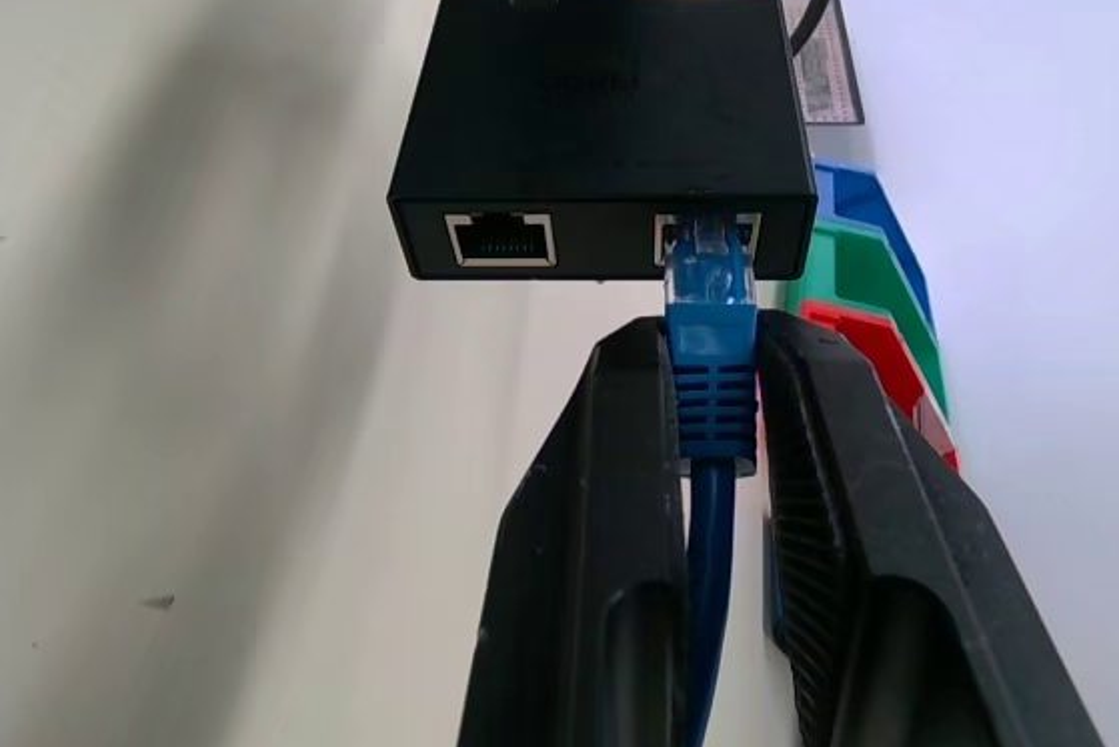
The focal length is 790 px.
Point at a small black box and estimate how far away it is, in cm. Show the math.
Position in the image: (589, 119)
Edges: (405, 137), (803, 137)
Apparent size = 803 − 405 = 398 px
True size ≈ 6.3 cm
Distance from the camera = focal length × true size ÷ apparent size = 790 × 6.3 ÷ 398 = 12.5 cm
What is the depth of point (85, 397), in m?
0.173
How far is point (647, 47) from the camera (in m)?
0.132
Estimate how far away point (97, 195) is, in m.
0.187
